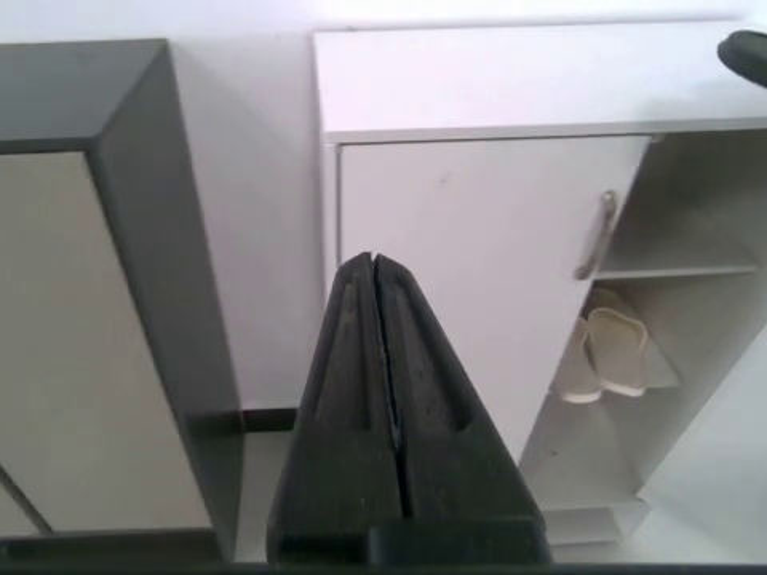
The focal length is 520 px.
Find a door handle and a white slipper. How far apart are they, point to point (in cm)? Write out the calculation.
Door handle: pixel (590, 265), depth ~ 49.5 cm
White slipper: pixel (617, 333), depth ~ 75.2 cm
Difference across the image ~ 18.8 cm
Depth difference = 75.2 - 49.5 = 25.7 cm
Distance = sqrt(difference across the image**2 + depth difference**2) = sqrt(18.8**2 + 25.7**2) = 31.8 cm
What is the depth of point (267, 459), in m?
1.029
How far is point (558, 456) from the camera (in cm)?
85.5
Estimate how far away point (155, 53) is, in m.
0.554
